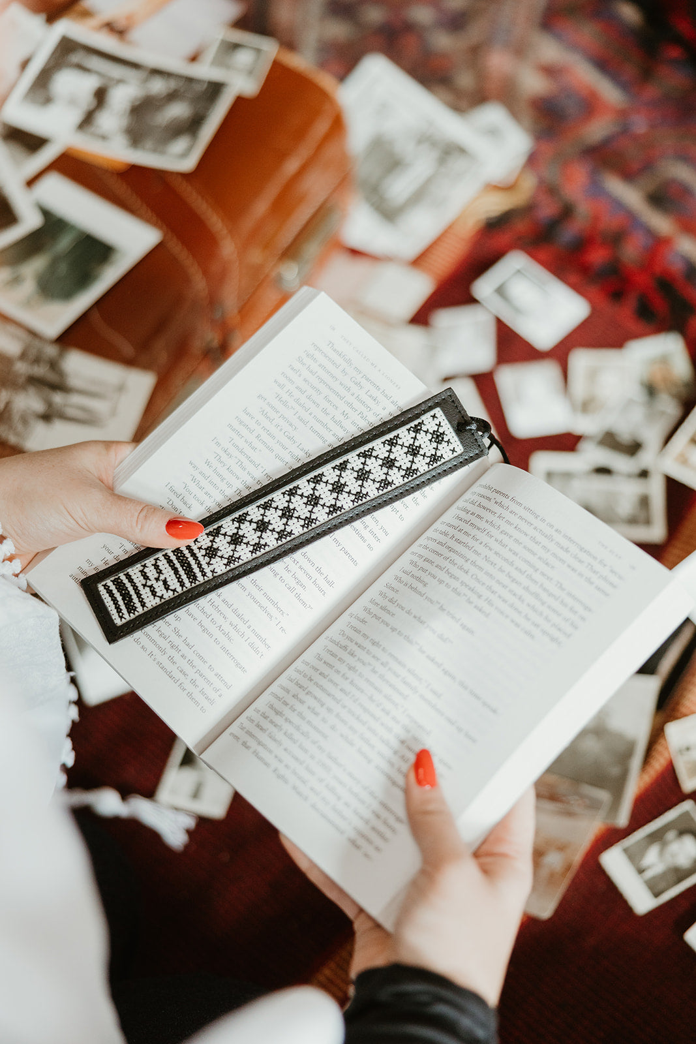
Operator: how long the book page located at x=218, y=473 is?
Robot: 7.6 inches
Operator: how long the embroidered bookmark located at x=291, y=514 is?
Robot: 7.5 inches
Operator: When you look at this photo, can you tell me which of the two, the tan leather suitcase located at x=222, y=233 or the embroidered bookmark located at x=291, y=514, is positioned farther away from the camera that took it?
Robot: the tan leather suitcase
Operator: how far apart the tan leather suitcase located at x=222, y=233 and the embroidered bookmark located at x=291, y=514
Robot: 10.4 inches
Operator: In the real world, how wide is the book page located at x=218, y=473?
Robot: 4.8 inches
